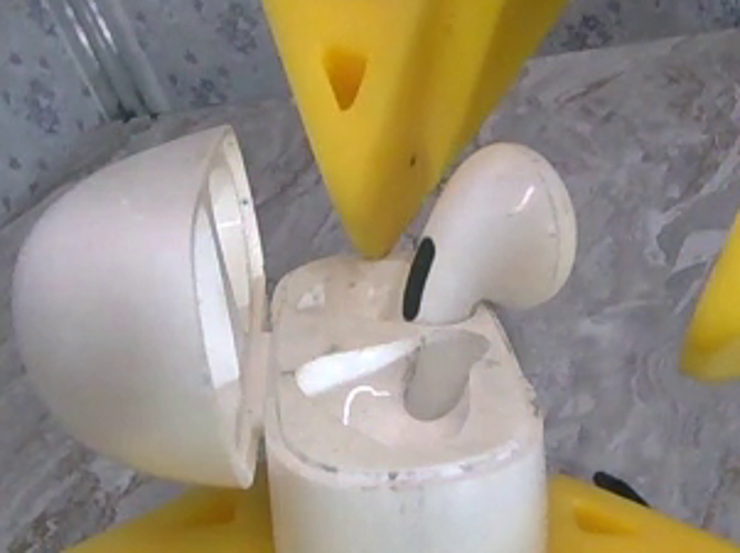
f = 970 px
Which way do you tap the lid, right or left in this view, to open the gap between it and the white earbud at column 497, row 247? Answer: Left.
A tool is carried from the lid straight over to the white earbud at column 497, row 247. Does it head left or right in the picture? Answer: Right.
